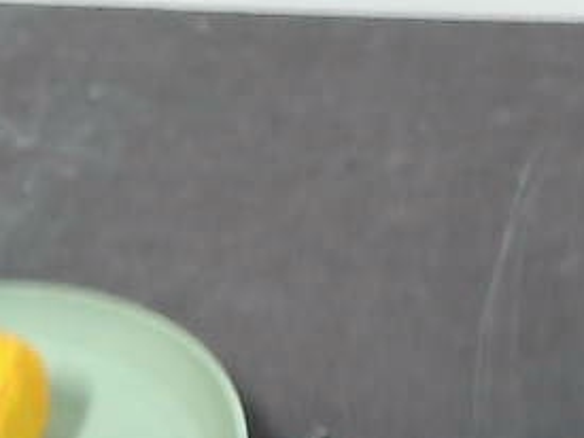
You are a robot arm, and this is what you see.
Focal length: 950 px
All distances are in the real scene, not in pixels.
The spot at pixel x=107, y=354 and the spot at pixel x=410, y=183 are 21.2 cm apart.
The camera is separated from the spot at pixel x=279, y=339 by 38.0 cm.
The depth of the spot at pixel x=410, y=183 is 50.2 cm.
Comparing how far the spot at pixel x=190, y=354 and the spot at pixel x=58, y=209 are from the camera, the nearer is the spot at pixel x=190, y=354.
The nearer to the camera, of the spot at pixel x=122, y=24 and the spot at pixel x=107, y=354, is the spot at pixel x=107, y=354.
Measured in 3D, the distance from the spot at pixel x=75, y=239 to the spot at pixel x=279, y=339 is 12.7 cm.
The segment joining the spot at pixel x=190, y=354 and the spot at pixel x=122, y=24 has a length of 48.2 cm.
